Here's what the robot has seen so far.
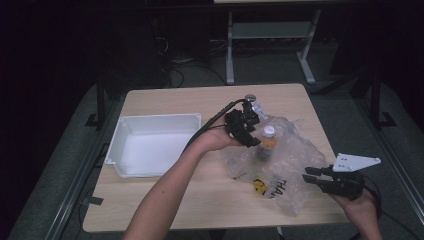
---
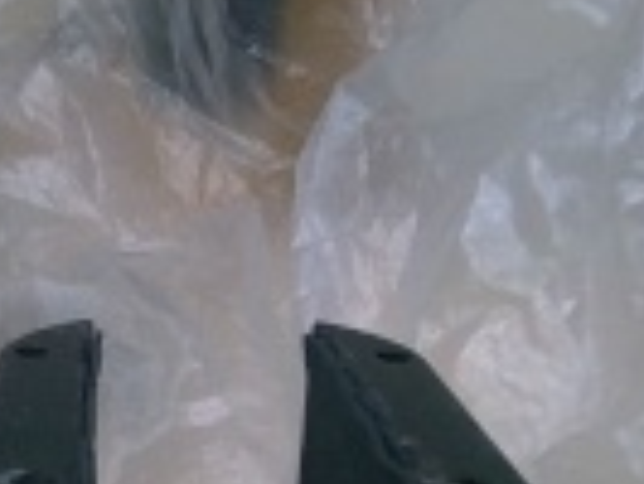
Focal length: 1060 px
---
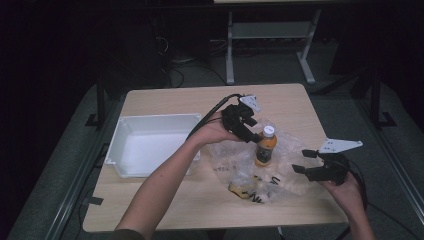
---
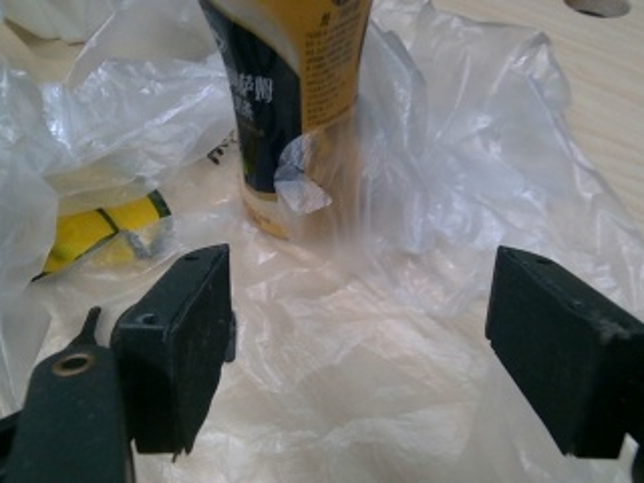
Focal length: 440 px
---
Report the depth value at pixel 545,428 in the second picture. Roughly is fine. 0.21 metres
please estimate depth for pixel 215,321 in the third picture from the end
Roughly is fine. 0.21 metres
